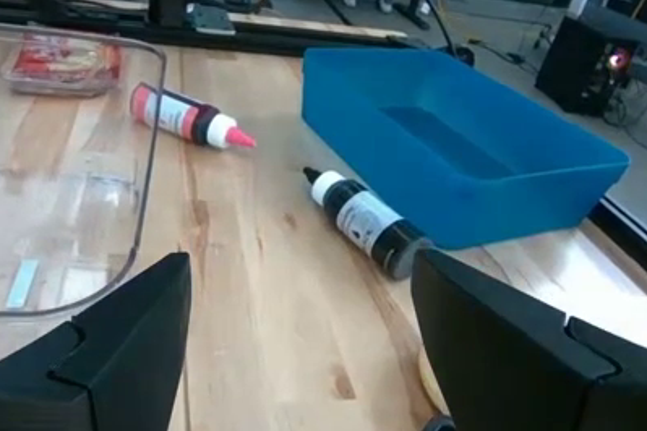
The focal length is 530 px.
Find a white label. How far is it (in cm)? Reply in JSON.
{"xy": [367, 216], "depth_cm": 36.0}
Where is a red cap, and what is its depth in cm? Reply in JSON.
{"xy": [237, 136], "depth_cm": 45.1}
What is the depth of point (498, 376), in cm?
7.5
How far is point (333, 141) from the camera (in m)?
0.497
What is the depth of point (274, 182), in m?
0.437
